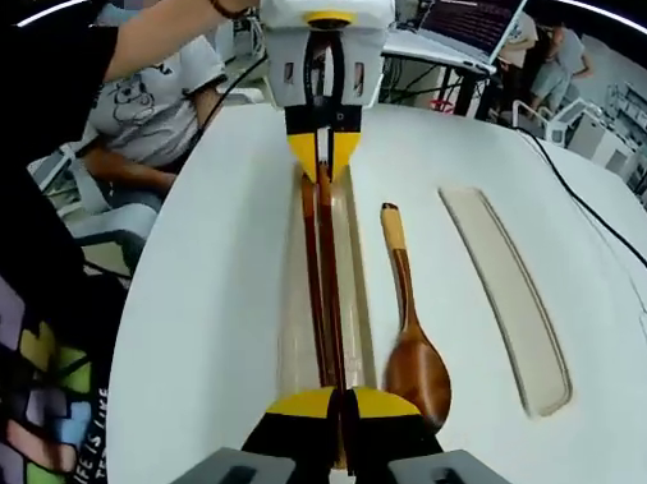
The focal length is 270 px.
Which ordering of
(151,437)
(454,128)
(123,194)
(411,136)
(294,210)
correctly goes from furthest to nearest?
(123,194) > (454,128) > (411,136) > (294,210) > (151,437)

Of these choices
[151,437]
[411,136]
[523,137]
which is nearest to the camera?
[151,437]

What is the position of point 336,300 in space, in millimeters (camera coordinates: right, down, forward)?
(8, 37, 169)

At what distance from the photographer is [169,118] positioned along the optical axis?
529 millimetres

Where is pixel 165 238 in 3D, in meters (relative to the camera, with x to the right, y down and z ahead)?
(-0.138, -0.006, 0.206)

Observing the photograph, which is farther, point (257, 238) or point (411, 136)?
point (411, 136)

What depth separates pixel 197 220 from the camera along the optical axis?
21.9 cm

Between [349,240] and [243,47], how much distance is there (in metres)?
4.74

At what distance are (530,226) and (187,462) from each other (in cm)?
36.1

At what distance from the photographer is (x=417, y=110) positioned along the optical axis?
1.331ft

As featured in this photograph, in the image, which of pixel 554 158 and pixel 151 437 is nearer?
pixel 151 437

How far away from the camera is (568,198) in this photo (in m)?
0.28

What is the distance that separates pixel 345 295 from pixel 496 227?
16.9 centimetres

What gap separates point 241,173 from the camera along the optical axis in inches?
10.37

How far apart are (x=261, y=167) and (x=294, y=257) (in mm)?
126

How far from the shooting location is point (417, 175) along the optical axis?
0.883 feet

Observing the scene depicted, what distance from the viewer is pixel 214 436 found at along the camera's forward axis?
0.11 m

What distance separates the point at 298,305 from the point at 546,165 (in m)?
0.48

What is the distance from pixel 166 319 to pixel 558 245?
0.38 m

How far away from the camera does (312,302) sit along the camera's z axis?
16.9cm

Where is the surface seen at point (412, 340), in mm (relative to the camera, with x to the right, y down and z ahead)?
(52, 58, 144)

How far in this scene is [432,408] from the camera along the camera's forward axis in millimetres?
110
